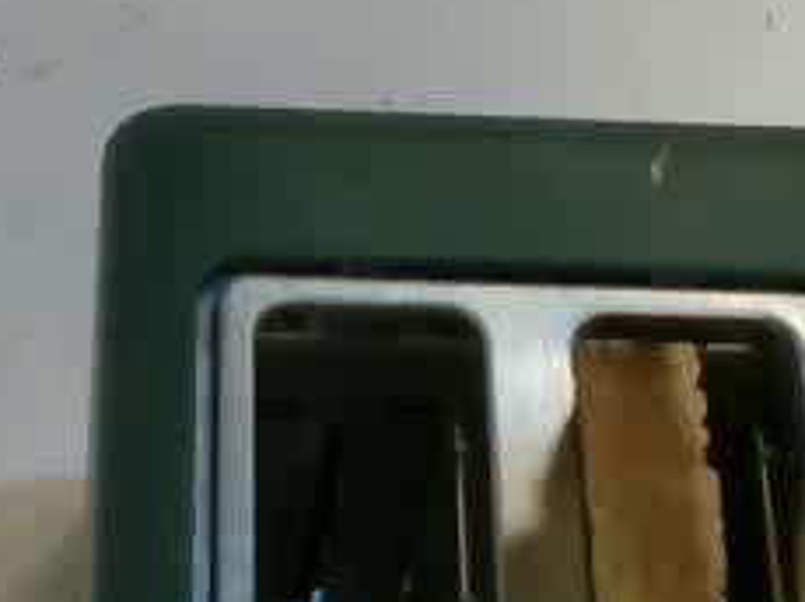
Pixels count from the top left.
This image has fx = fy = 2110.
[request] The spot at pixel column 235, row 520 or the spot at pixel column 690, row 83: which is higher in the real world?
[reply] spot at pixel column 235, row 520
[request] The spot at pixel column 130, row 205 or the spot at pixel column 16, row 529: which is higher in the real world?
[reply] spot at pixel column 130, row 205
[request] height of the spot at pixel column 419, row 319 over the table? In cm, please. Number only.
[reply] 15.5
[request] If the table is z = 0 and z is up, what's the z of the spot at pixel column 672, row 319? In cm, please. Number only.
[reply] 15.9
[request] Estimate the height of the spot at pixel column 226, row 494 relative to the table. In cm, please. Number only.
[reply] 15.4
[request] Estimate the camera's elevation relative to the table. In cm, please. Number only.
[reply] 43.4
